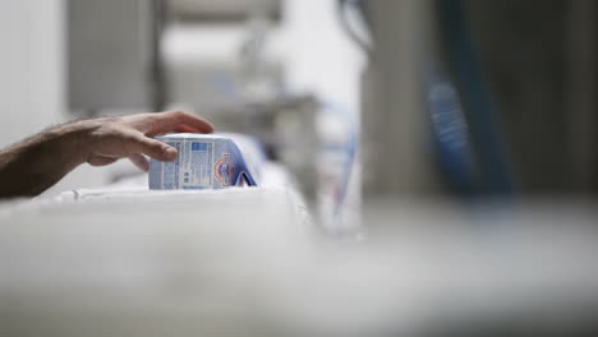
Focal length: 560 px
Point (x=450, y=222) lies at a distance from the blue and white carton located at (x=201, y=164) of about 37.0 cm.
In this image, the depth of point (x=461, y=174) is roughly 46.7 cm.
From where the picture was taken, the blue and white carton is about 72.5 cm away.
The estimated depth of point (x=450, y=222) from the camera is 45.9 cm.
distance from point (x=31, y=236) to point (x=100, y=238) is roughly 6.0 cm
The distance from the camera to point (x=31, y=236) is 46.8 cm.
